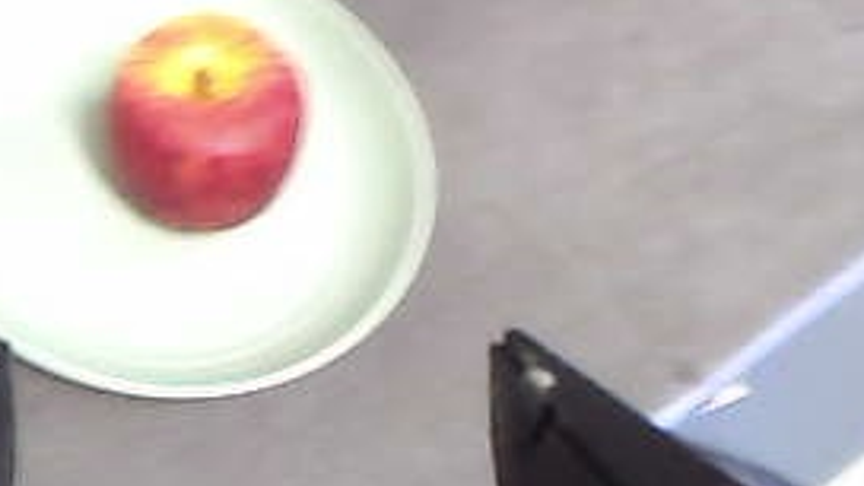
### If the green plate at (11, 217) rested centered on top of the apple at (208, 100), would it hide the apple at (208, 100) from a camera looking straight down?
yes

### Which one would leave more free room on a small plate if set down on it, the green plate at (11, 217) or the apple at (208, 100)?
the apple

